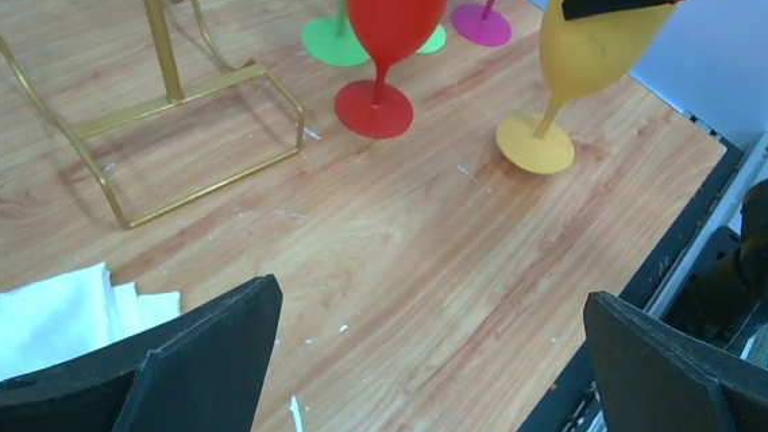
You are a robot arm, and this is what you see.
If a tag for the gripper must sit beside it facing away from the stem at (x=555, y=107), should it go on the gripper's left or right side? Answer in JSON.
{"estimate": "left"}
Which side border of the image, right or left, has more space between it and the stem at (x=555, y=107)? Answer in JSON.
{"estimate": "left"}
